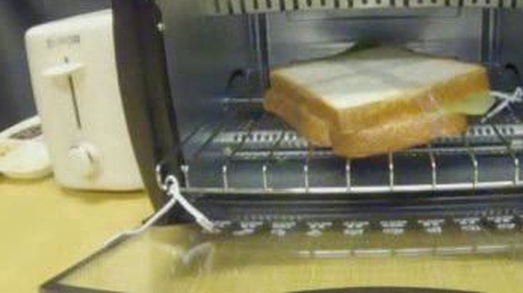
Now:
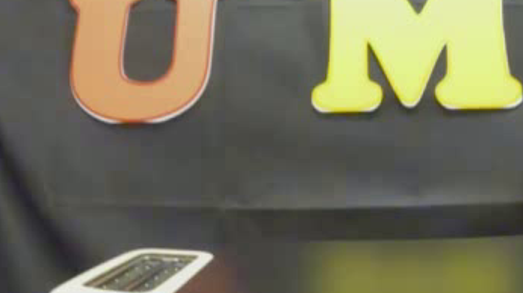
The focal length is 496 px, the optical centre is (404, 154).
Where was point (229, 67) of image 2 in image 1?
out of view
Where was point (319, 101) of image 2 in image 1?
out of view
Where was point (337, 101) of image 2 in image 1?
out of view
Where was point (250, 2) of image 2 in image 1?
out of view
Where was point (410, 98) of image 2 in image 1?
out of view
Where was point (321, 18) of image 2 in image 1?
out of view
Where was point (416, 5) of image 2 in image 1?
out of view
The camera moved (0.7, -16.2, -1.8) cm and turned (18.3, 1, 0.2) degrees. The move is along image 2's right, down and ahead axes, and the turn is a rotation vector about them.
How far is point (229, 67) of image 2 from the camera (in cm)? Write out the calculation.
Same point in image 1: out of view, so can't triangulate
Depth ≈ 74.5 cm
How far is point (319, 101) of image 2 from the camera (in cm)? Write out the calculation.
Same point in image 1: out of view, so can't triangulate
Depth ≈ 75.4 cm
